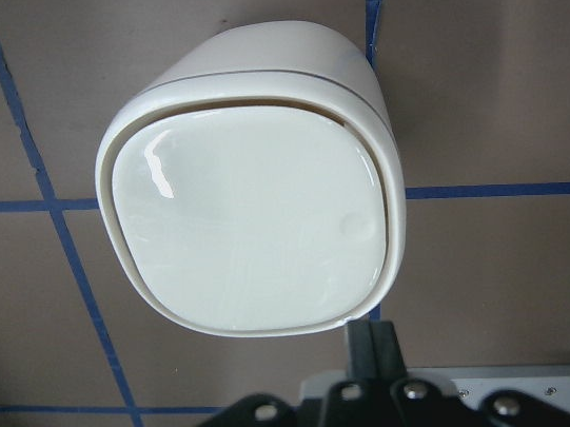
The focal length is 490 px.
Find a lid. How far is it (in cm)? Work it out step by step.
Position in the image: (250, 206)
Edge pixels: (120, 230), (385, 211)
Apparent span = √((385 − 120)² + (230 − 211)²) = 266 px
Real span ≈ 11.0 cm
Depth = focal length × real span ÷ apparent span = 490 × 11.0 ÷ 266 = 20.3 cm
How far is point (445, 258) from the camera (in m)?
0.38
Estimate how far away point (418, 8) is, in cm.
29.0
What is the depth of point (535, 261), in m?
0.38
